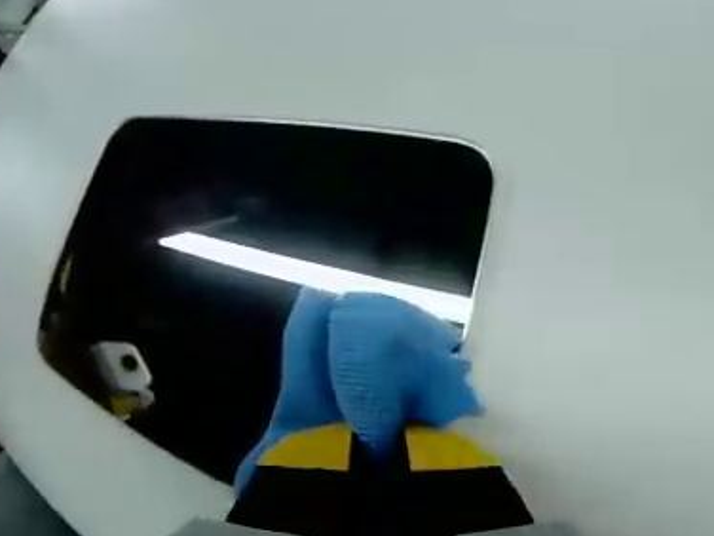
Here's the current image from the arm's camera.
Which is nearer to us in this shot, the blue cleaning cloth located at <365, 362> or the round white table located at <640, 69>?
blue cleaning cloth
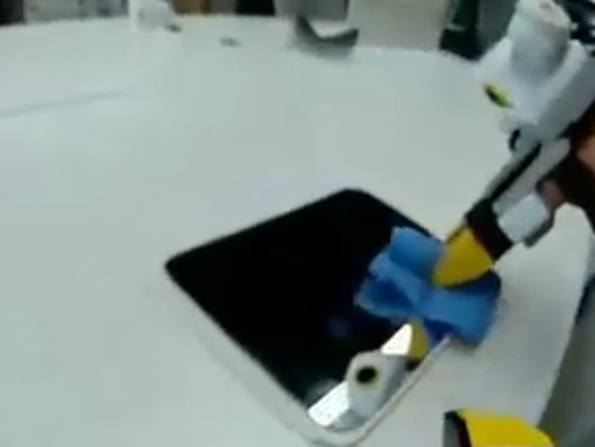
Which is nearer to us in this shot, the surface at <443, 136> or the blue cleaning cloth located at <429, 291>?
blue cleaning cloth located at <429, 291>
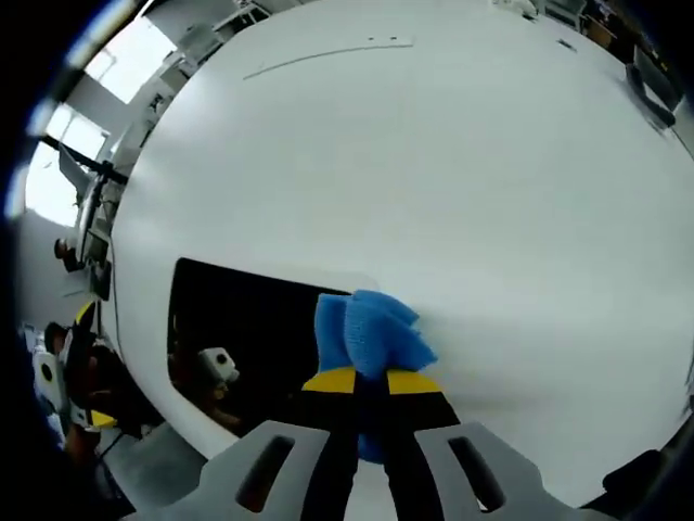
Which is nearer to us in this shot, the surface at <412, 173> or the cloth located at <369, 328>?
cloth located at <369, 328>
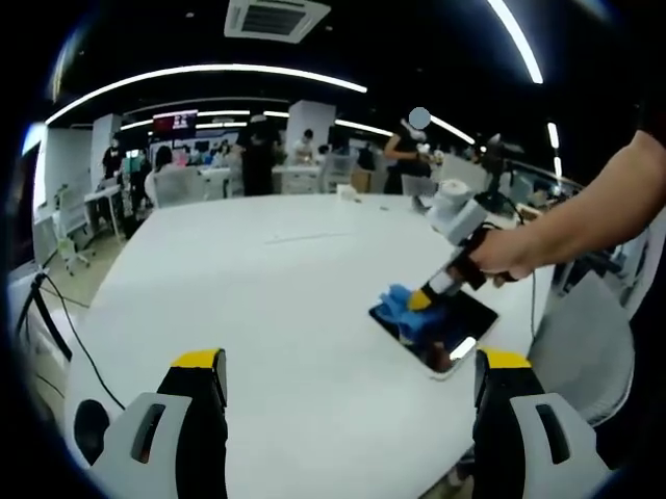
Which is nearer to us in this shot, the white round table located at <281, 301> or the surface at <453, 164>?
white round table located at <281, 301>
